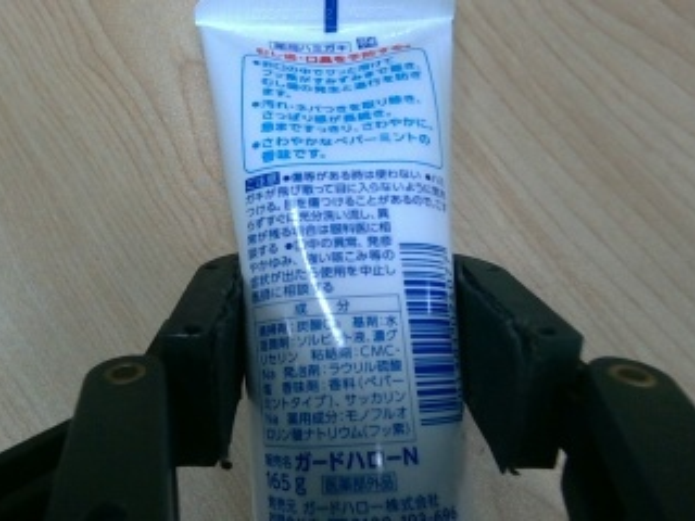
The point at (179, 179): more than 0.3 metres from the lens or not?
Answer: No
